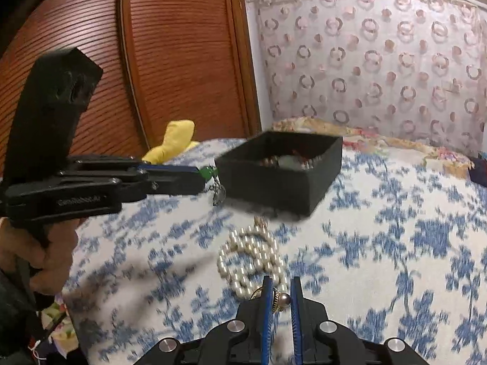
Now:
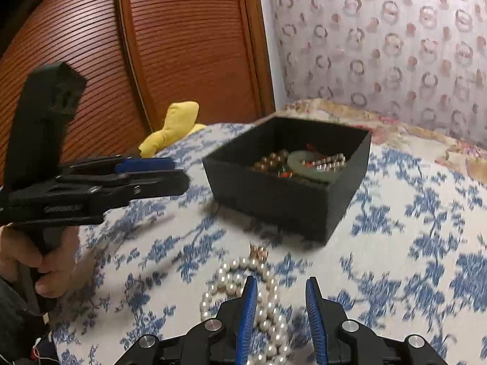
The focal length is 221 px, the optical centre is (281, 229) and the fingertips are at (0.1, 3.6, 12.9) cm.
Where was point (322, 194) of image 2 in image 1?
[305, 175]
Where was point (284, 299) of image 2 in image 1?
[282, 251]
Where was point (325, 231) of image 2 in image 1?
[309, 206]
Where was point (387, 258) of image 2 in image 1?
[358, 223]
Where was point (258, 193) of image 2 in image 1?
[259, 182]
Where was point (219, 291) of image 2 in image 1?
[232, 250]
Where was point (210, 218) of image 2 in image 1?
[219, 206]
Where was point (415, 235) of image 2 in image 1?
[380, 208]
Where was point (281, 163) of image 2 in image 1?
[274, 165]
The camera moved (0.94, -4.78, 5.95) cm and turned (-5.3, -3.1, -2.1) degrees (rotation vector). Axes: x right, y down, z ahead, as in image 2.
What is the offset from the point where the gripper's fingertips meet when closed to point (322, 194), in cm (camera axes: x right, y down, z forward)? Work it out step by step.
Same point in image 1: (305, 175)
Lens distortion: small
With the camera's turn undone = (305, 175) rotated by (5.3, 3.1, 2.1) degrees = (320, 153)
Disparity in y = 153 - 194 = -41 px
Pixels from centre = 153 - 229 = -76 px
Depth = (focal length * move down - pixels from centre * move ahead) / disparity = (221 * (-4.78) - (-76) * 5.95) / (-41) = (-1056.38 - (-452.2)) / (-41) = -604.18 / (-41) = 14.7 cm
Right of the camera = (x - centre x) * depth / focal length = (322 - 281) * 14.7 / 221 = 2.7 cm
Down from the camera = (y - centre y) * depth / focal length = (194 - 229) * 14.7 / 221 = -2.3 cm
From the fingertips = (right, down, depth) - fingertips = (2.7, -2.3, 14.7) - (0.1, 3.6, 12.9) = (2.6, -5.9, 1.8) cm
Between the fingers? no
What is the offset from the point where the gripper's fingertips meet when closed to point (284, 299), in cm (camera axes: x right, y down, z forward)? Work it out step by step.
Same point in image 1: (282, 251)
Lens distortion: small
With the camera's turn undone = (282, 251) rotated by (5.3, 3.1, 2.1) degrees = (294, 231)
Disparity in y = 231 - 299 = -68 px
Pixels from centre = 231 - 229 = 2 px
Depth = (focal length * move down - pixels from centre * move ahead) / disparity = (221 * (-4.78) - 2 * 5.95) / (-68) = (-1056.38 - 11.9) / (-68) = -1068.28 / (-68) = 15.7 cm
Right of the camera: about 0.2 cm
Down from the camera: about 5.2 cm
From the fingertips = (right, down, depth) - fingertips = (0.2, 5.2, 15.7) - (0.1, 3.6, 12.9) = (0.1, 1.6, 2.8) cm
Between the fingers? no
